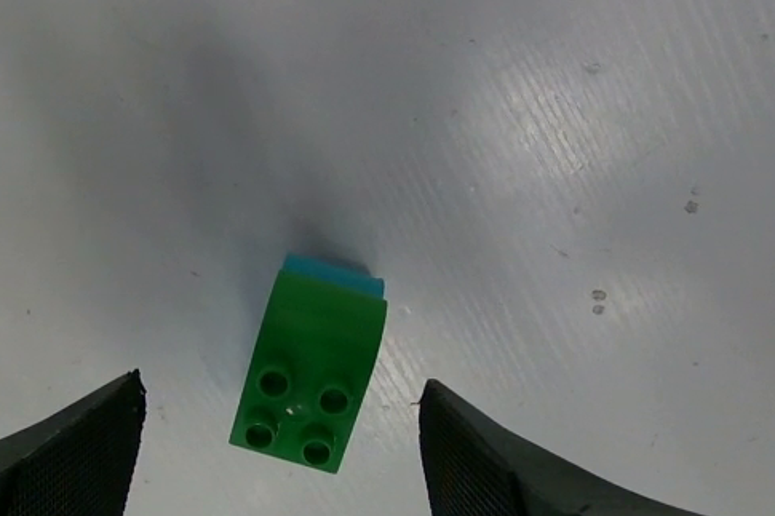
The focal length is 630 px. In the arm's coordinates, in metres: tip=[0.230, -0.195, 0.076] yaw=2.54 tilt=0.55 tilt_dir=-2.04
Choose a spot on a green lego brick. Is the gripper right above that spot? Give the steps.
Green lego brick: pixel (321, 333)
Spot straight below the gripper: (286, 363)
Offset right in the image ~ 0.009 m
Offset up in the image ~ 0.008 m
Image right, in the arm's axes = (cos(yaw), sin(yaw)) = (cos(2.54), sin(2.54)) = (-0.824, 0.566)
Image up, in the arm's axes = (-sin(yaw), cos(yaw)) = (-0.566, -0.824)
Move = offset right * image right + offset up * image up = 0.009 * (-0.824, 0.566) + 0.008 * (-0.566, -0.824) = (-0.012, -0.001) m
Goal = tip + move = (0.230, -0.195) + (-0.012, -0.001) = (0.218, -0.196) m
Distance to move = sqrt((-0.012)**2 + (-0.001)**2) = 0.012 m
Lined up (within 0.02 m)? 0.012 < 0.02, so yes
